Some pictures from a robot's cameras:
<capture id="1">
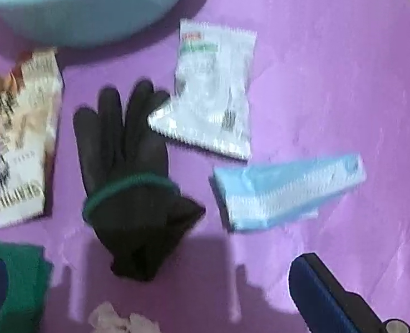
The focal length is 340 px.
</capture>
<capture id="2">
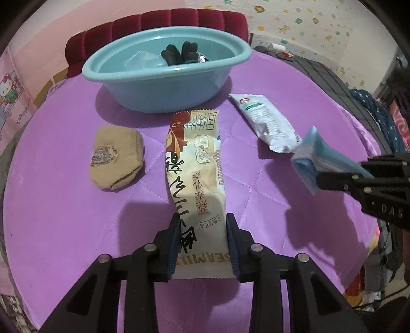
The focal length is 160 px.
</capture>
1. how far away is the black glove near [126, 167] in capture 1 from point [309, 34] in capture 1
Best guess: 22.7cm.
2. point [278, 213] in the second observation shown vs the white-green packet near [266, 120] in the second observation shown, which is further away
The farther one is the white-green packet near [266, 120] in the second observation shown.
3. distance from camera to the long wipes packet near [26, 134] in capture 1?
It's 23.0cm away.
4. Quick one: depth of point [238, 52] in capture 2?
18.3cm or so.
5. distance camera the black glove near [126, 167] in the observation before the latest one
The depth is 20.5cm.
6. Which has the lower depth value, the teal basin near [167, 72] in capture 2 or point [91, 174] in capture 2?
It's the teal basin near [167, 72] in capture 2.
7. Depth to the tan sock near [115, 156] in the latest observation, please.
The depth is 13.5cm.
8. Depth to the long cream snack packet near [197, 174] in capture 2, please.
I'd say 12.4cm.
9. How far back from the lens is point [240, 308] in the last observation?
The camera is 11.5cm from point [240, 308] in the last observation.
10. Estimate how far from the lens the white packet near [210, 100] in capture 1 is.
Somewhere near 24.1cm.
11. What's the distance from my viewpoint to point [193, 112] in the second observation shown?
Maybe 14.5cm.
